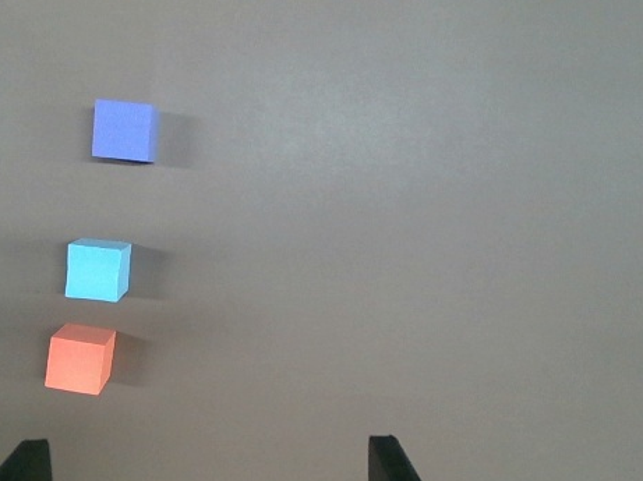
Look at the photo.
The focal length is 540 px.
Prompt: How far forward until the jaws are level with the blue block located at [98, 265]?
Options: 19 centimetres | 9 centimetres | 42 centimetres | 4 centimetres
Response: 42 centimetres

Prompt: If you want to line up with the blue block located at [98, 265], is it a left or a right move?
Options: left | right
Response: left

